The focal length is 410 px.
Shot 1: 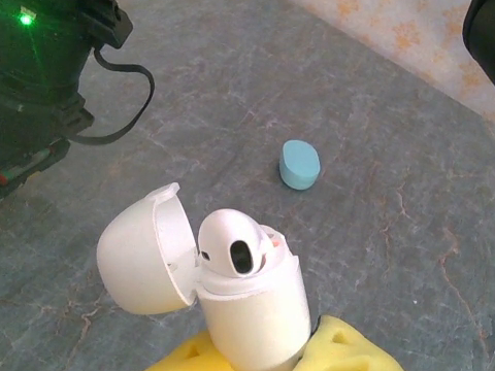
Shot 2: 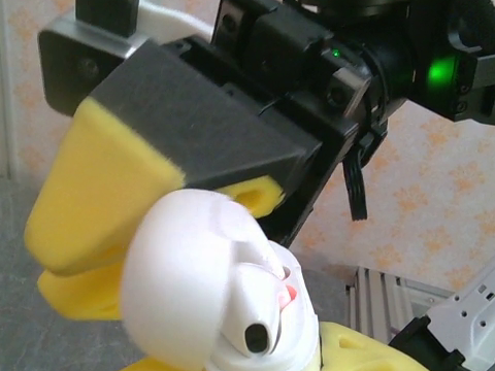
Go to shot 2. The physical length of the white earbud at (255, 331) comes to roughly 1.3 cm.
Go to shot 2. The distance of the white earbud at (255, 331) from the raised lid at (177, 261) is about 1.6 cm.
